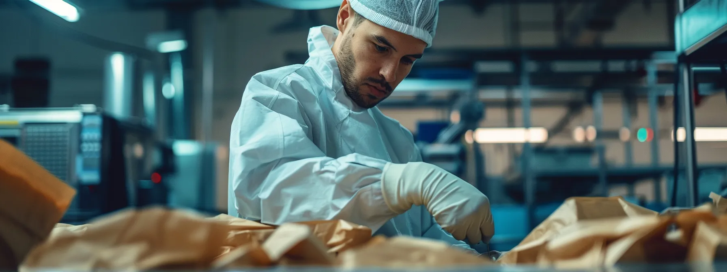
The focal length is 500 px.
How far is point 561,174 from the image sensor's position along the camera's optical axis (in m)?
4.96

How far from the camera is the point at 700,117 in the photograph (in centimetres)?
727

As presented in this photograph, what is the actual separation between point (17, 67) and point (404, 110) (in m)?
5.95

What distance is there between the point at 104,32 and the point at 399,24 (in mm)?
7530

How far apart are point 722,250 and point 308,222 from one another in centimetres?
47

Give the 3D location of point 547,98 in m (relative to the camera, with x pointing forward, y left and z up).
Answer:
(8.00, -2.92, 0.59)

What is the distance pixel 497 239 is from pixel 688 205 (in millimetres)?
2621

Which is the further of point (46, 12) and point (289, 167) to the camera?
point (46, 12)

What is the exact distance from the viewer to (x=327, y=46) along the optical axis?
48.8 inches

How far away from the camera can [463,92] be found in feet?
17.9

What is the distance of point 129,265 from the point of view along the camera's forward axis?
1.32ft

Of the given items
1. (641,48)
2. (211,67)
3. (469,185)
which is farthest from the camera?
(211,67)

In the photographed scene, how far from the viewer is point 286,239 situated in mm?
475

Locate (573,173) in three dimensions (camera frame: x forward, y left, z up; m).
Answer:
(4.95, -2.06, -0.37)

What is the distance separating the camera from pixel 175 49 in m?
5.35

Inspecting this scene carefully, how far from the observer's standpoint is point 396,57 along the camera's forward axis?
3.71 ft

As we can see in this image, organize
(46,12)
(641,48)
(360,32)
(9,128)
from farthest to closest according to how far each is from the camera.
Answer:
1. (641,48)
2. (9,128)
3. (46,12)
4. (360,32)

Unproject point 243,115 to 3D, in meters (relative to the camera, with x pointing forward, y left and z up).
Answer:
(0.92, 0.22, 0.04)

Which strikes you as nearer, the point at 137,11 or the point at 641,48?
the point at 641,48

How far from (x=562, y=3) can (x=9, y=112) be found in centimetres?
660

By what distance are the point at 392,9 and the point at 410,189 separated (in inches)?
18.7

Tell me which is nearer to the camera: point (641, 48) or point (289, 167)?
point (289, 167)

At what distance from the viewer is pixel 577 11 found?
7.12 metres
